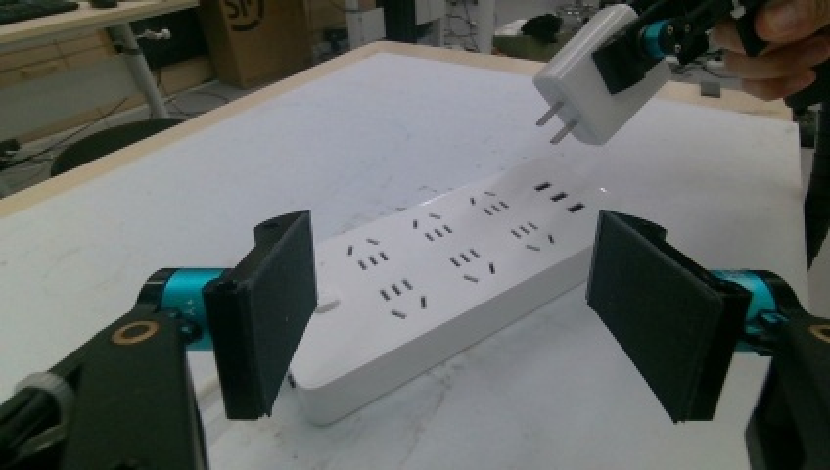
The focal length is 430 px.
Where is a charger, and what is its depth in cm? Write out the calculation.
Pixel: (596, 112)
Opposite edges: (563, 47), (631, 114)
Size in the image = √((631 − 563)² + (114 − 47)²) = 95 px
Physical size ≈ 4.8 cm
Depth = focal length × physical size / size in the image = 430 × 4.8 / 95 = 21.7 cm
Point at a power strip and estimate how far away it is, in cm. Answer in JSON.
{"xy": [445, 269], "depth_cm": 22.1}
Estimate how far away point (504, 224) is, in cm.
24.8
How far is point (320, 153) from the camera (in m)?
0.39
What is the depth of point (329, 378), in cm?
17.3
